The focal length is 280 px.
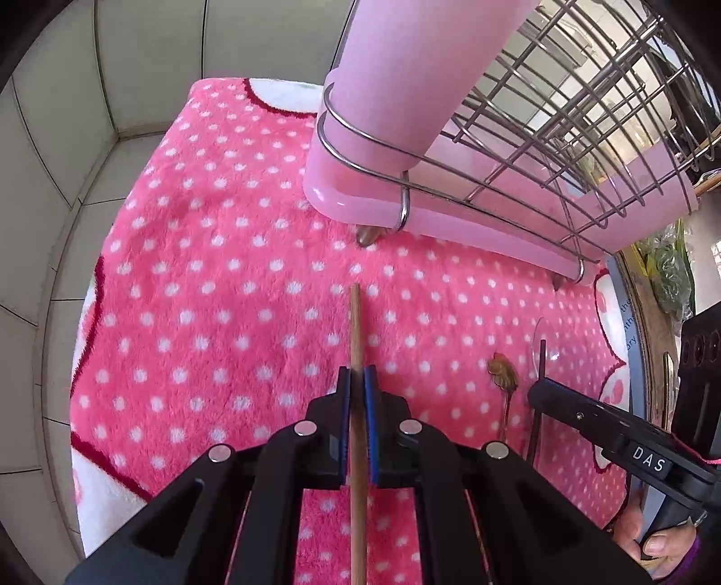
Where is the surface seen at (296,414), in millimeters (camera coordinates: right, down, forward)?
(-28, 50, 117)

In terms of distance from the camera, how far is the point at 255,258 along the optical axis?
0.14 m

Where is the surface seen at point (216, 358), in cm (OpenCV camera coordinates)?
(-6.4, 2.5, 11.3)

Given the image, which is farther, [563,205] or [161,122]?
[161,122]

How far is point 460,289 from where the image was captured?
17.1 centimetres

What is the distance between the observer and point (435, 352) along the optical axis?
5.92 inches

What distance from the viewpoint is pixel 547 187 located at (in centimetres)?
11.5

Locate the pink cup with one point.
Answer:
(406, 68)

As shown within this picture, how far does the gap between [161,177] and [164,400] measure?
0.13m

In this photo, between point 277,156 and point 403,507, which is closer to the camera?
point 403,507

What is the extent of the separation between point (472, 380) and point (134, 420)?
18.2 centimetres

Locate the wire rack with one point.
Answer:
(554, 149)

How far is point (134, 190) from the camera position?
4.66 inches

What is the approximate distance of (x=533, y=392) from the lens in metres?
0.15

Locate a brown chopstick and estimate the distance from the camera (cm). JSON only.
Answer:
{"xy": [355, 324], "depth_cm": 13.5}

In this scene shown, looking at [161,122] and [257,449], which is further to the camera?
[161,122]

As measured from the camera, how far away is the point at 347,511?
10.8cm

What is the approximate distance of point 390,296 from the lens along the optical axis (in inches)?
6.05

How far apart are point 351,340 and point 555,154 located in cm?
13.6

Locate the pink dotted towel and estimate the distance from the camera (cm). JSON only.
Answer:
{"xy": [216, 279], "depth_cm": 12.6}

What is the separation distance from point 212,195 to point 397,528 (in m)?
0.21
